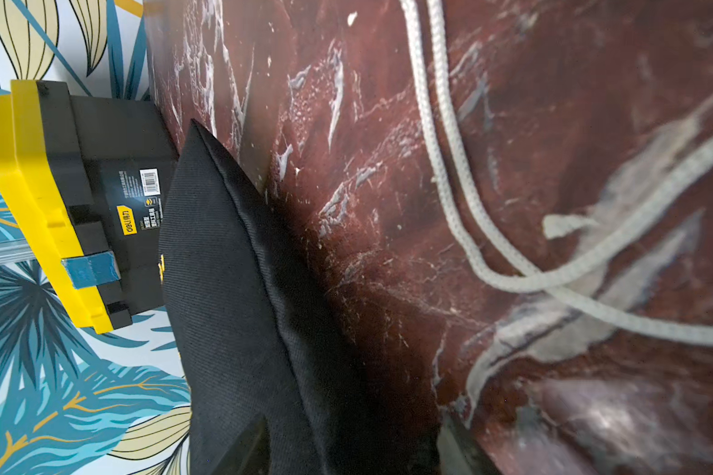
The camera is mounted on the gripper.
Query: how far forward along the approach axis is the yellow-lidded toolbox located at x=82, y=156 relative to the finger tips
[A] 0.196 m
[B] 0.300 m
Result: B
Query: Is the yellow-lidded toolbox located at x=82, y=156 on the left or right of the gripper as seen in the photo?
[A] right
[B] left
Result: B
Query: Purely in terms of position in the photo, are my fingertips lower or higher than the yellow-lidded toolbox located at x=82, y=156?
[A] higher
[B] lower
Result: B
